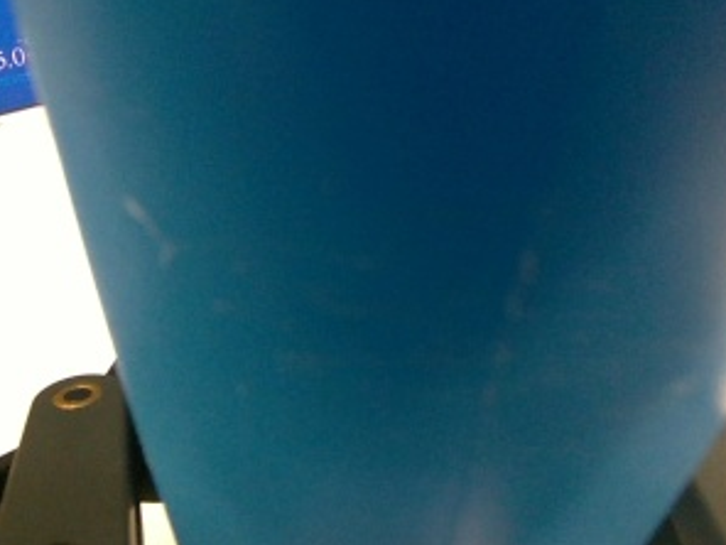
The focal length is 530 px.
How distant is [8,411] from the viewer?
5.81 inches

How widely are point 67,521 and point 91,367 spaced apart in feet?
0.391

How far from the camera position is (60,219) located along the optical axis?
0.716ft

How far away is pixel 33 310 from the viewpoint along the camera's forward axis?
17.8cm

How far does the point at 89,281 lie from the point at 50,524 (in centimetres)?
15.5

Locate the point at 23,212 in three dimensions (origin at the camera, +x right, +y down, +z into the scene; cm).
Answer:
(-15.2, -2.7, 22.1)

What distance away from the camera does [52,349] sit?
0.543 ft

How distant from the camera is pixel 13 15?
26.7 cm

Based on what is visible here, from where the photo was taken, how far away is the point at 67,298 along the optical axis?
184mm

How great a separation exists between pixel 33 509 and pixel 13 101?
313 mm

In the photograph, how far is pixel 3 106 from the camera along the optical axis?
0.286m

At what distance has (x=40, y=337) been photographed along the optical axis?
169 mm

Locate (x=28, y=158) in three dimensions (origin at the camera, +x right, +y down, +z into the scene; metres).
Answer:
(-0.173, -0.059, 0.255)
